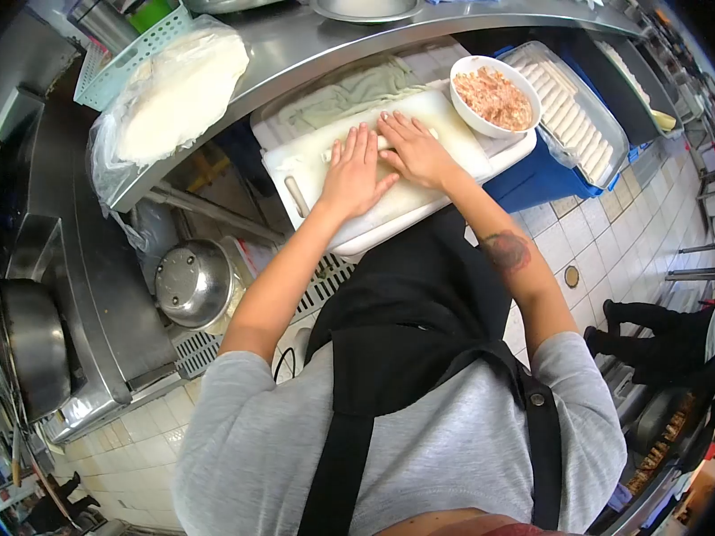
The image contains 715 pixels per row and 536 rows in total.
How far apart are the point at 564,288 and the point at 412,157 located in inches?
50.50

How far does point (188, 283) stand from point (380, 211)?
1.553ft

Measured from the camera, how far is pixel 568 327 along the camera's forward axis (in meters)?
0.268

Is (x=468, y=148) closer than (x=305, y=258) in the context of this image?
No

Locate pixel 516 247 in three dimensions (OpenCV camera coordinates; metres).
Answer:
(0.221, -0.031, 0.338)

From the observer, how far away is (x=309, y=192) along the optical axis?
442 millimetres

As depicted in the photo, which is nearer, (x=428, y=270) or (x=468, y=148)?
(x=468, y=148)

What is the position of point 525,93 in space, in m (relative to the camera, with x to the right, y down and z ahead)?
(0.342, -0.358, 0.398)

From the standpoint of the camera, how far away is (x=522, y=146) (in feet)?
1.526

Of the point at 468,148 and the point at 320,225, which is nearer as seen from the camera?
the point at 320,225

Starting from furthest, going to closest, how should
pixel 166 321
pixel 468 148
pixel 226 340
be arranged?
1. pixel 166 321
2. pixel 468 148
3. pixel 226 340

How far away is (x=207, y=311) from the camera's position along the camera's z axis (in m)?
0.602

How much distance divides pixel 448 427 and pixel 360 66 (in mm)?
599

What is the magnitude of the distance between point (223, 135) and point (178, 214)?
0.413 m

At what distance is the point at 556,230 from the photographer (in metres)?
1.144

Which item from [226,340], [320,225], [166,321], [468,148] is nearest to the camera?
[226,340]

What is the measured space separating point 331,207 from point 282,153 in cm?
16.9

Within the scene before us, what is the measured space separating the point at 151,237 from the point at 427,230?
888 millimetres

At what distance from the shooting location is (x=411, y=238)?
1.879 feet

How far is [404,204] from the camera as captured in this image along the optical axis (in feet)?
1.476

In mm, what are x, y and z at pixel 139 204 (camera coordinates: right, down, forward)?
(-836, -260, 802)

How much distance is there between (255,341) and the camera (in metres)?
0.312

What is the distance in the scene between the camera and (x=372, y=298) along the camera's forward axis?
49.6cm
